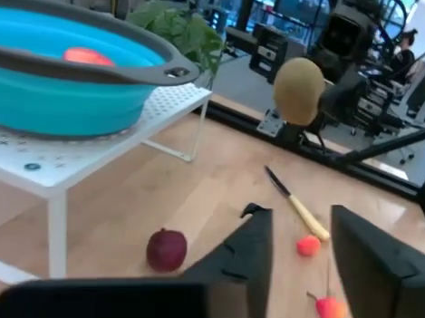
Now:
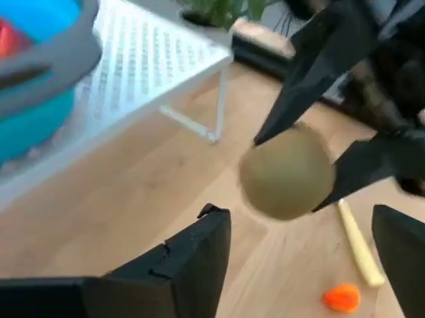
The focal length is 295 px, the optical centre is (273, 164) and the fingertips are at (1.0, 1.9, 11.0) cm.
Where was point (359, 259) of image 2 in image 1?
[312, 225]
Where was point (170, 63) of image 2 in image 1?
[179, 96]
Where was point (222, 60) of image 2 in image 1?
[207, 95]
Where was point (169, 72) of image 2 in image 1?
[181, 100]
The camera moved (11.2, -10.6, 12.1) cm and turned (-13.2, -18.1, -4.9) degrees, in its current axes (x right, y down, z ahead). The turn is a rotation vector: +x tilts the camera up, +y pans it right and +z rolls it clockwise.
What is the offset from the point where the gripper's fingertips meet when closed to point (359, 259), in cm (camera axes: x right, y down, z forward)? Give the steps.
Same point in image 1: (312, 225)
Lens distortion: small
With the camera's turn undone = (312, 225) rotated by (13.2, 18.1, 4.9) degrees = (410, 166)
Shift in y = 166 - 259 = -93 px
Pixels from centre = 166 - 164 = 2 px
Depth = (focal length * move down - pixels from centre * move ahead) / shift = (295 * (-10.6) - 2 * 12.1) / (-93) = (-3127 - 24.2) / (-93) = -3151.2 / (-93) = 33.9 cm
Right of the camera = (x - centre x) * depth / focal length = (359 - 273) * 33.9 / 295 = 9.9 cm
Down from the camera = (y - centre y) * depth / focal length = (259 - 164) * 33.9 / 295 = 10.9 cm
From the fingertips = (right, down, depth) - fingertips = (9.9, 10.9, 33.9) - (1.0, 1.9, 11.0) = (8.9, 9.0, 22.9) cm
If I closed now, would that point be between the fingertips? no
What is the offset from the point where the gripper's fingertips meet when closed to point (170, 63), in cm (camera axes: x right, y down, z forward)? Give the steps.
Same point in image 1: (179, 96)
Lens distortion: small
With the camera's turn undone = (179, 96) rotated by (13.2, 18.1, 4.9) degrees = (281, 19)
Shift in x = 281 - 170 = 111 px
Pixels from centre = 281 - 273 = 8 px
Depth = (focal length * move right - pixels from centre * move ahead) / shift = (295 * 11.2 - 8 * 12.1) / 111 = (3304 - 96.8) / 111 = 3207.2 / 111 = 28.9 cm
Right of the camera = (x - centre x) * depth / focal length = (170 - 273) * 28.9 / 295 = -10.1 cm
Down from the camera = (y - centre y) * depth / focal length = (63 - 164) * 28.9 / 295 = -9.9 cm
From the fingertips = (right, down, depth) - fingertips = (-10.1, -9.9, 28.9) - (1.0, 1.9, 11.0) = (-11.1, -11.8, 17.9) cm
If I closed now, would that point be between the fingertips? no
